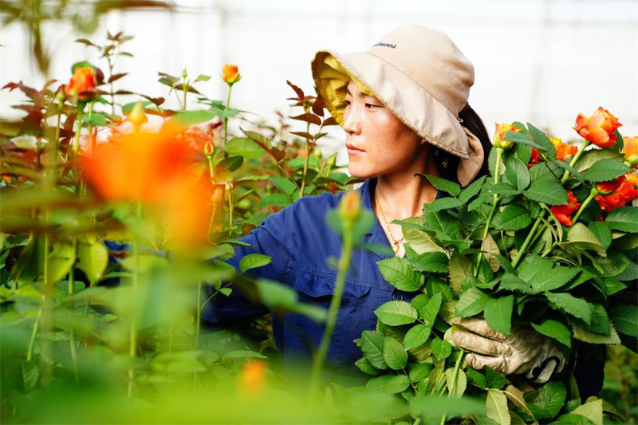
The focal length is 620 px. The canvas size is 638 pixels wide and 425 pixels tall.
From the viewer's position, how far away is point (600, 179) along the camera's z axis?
3.15ft

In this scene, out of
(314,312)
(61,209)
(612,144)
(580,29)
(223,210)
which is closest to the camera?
(314,312)

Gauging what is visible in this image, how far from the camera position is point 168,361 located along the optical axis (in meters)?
0.49

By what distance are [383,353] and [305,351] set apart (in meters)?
0.44

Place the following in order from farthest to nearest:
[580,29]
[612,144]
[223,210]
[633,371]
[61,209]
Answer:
[580,29], [633,371], [223,210], [612,144], [61,209]

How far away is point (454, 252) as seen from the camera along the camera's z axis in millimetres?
1050

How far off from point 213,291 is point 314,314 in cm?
82

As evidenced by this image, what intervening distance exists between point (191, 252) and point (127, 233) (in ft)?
0.63

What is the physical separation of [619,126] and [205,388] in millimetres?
825

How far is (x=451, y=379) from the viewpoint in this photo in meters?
1.01

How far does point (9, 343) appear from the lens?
352 millimetres

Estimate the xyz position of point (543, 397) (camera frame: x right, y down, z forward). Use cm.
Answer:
(39, 32, 108)

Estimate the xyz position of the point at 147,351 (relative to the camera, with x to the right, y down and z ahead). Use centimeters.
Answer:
(-20, 16, 73)

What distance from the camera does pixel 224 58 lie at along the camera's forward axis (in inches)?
275

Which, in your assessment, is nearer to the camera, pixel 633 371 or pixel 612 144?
pixel 612 144

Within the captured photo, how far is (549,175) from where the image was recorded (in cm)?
102

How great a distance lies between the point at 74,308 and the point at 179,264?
15.5 inches

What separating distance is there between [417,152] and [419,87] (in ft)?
0.58

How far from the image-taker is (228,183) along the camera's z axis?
1.02 meters

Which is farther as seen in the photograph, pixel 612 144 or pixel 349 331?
pixel 349 331

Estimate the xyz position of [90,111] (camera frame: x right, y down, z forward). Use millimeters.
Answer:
(-244, -108, 662)

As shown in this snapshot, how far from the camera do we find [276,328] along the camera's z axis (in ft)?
4.92
